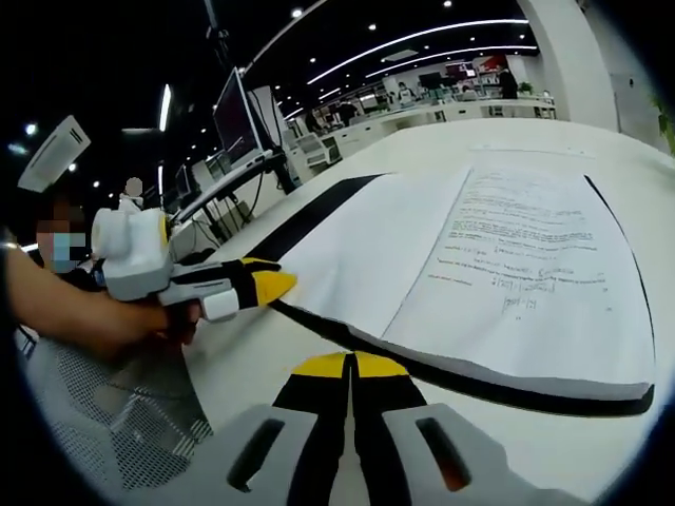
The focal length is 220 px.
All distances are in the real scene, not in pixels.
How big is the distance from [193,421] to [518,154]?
1.879 feet

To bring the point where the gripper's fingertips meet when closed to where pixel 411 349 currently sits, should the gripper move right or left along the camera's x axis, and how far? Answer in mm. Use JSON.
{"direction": "right", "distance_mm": 32}

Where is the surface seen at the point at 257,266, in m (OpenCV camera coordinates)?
(-0.098, 0.008, 0.234)

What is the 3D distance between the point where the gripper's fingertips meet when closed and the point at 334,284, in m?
0.07

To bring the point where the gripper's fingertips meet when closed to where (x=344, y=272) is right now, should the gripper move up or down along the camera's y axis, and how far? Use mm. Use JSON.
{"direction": "up", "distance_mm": 50}

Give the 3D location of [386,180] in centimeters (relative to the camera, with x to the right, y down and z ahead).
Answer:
(7.0, -13.5, 36.3)

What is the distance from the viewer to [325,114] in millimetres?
4684

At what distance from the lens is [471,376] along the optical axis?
89 mm

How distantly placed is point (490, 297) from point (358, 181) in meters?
0.36

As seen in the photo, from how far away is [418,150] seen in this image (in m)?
0.49

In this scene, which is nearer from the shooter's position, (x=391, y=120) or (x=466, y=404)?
(x=466, y=404)

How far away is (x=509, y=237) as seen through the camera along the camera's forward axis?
13.9 centimetres

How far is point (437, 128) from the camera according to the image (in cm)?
72.2

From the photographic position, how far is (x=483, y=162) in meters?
0.30

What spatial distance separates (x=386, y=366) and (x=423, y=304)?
0.05 metres

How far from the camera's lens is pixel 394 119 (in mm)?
2407

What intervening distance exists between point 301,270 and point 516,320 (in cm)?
19.7

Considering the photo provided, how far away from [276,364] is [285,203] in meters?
0.44

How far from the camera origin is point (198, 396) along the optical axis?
0.14 metres

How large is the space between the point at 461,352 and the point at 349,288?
0.325 ft

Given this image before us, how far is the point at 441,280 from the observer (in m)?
0.14

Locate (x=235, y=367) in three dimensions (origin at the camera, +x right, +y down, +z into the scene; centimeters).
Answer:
(-9.4, 9.2, 15.7)

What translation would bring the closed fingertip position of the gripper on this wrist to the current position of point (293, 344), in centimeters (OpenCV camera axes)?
(-4.4, 0.3, 3.3)

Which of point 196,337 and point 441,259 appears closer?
point 441,259

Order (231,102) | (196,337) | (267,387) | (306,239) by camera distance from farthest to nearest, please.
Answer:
1. (231,102)
2. (306,239)
3. (196,337)
4. (267,387)

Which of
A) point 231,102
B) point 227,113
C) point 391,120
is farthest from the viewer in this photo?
point 391,120

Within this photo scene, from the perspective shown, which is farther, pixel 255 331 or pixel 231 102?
pixel 231 102
